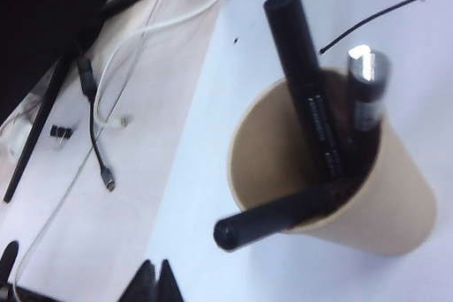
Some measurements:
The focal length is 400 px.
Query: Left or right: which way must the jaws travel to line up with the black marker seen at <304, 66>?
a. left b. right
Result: b.
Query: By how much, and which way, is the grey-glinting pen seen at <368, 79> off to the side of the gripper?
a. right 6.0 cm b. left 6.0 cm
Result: a.
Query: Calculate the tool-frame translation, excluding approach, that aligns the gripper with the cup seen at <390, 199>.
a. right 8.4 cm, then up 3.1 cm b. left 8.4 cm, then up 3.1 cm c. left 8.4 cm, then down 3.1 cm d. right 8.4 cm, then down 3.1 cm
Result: d.
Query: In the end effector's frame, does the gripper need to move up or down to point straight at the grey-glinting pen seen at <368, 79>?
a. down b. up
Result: b.
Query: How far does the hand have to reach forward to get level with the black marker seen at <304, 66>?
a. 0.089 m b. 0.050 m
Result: a.
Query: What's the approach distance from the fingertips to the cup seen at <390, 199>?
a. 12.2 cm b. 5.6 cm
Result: b.
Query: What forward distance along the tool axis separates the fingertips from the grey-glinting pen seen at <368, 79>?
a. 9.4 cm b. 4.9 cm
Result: b.
